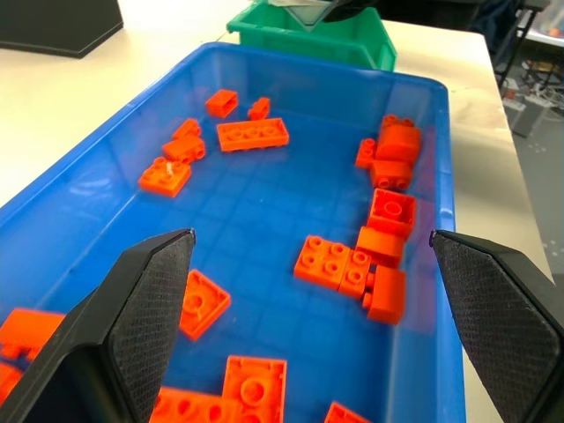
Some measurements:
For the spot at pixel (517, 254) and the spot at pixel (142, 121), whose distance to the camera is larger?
The spot at pixel (142, 121)
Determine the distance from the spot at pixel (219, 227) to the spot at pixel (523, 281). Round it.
Approximately 20 centimeters
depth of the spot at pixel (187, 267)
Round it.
Approximately 9 centimeters
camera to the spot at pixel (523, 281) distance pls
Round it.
Approximately 7 centimeters
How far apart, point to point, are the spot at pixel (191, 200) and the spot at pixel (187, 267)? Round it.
Approximately 17 centimeters
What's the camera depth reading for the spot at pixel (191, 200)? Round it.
Approximately 26 centimeters
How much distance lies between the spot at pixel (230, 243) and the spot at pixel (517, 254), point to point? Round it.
Approximately 18 centimeters
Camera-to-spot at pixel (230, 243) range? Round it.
Approximately 24 centimeters
